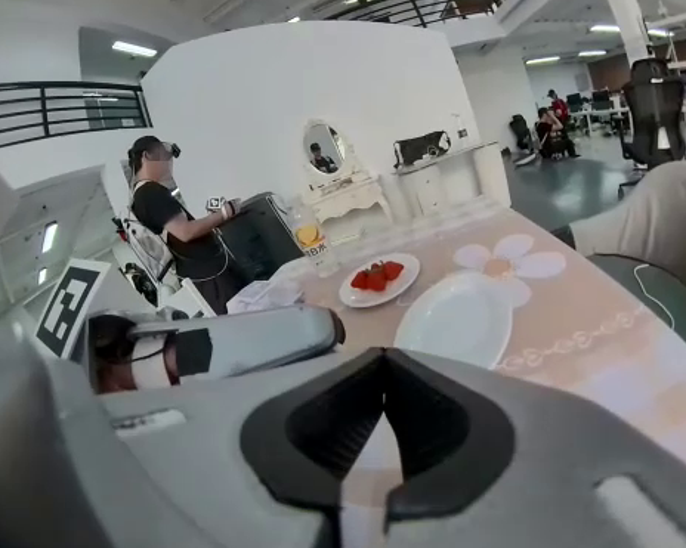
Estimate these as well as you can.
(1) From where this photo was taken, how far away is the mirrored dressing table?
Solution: Approx. 2.32 m
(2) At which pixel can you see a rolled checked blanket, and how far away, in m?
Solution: I can't find the rolled checked blanket in this picture.
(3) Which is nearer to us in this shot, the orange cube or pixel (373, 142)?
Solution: This image doesn't seem to have an orange cube in it.
